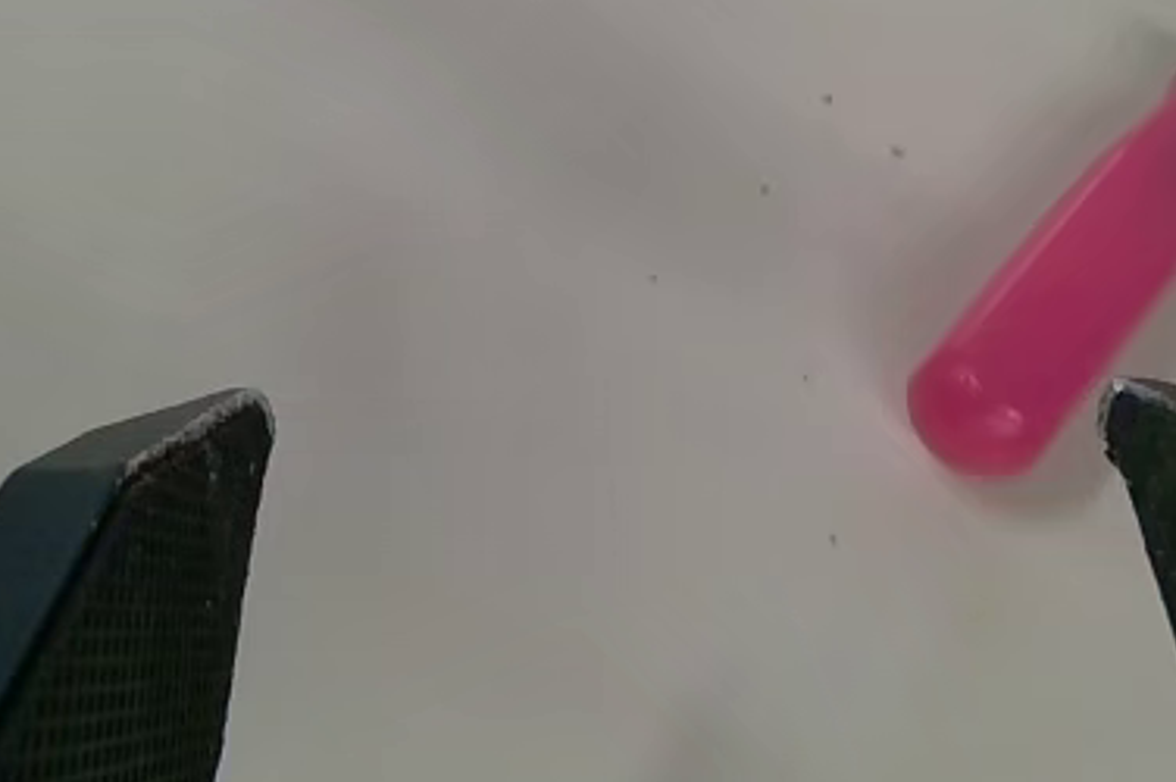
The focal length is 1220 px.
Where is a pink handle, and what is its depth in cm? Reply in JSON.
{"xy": [1036, 339], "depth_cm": 16.2}
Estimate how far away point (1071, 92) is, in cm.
19.5
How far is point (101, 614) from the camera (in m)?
0.067
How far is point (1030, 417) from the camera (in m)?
0.158
